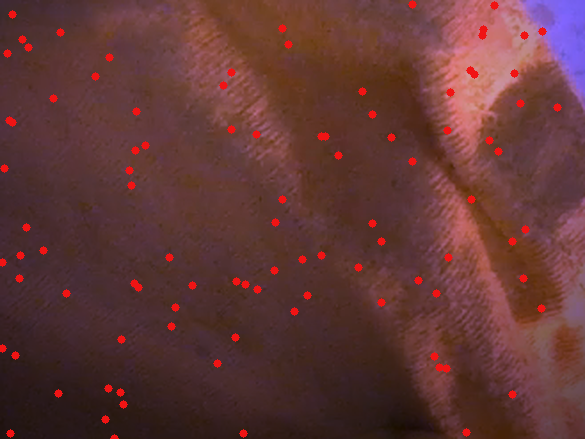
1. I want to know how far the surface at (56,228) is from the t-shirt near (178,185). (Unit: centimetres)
approx. 1.7 centimetres
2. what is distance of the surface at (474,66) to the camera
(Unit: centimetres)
approx. 7.6 centimetres
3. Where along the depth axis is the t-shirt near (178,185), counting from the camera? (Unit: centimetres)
approx. 8.8 centimetres
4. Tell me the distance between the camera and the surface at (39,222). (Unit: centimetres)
approx. 9.2 centimetres
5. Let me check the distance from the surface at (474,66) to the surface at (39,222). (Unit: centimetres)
approx. 5.7 centimetres
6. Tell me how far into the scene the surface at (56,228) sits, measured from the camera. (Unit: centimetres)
approx. 9.2 centimetres
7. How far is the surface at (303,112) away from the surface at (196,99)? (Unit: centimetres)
approx. 1.2 centimetres
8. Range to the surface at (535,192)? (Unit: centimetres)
approx. 7.8 centimetres
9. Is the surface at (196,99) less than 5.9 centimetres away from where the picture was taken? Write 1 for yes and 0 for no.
0
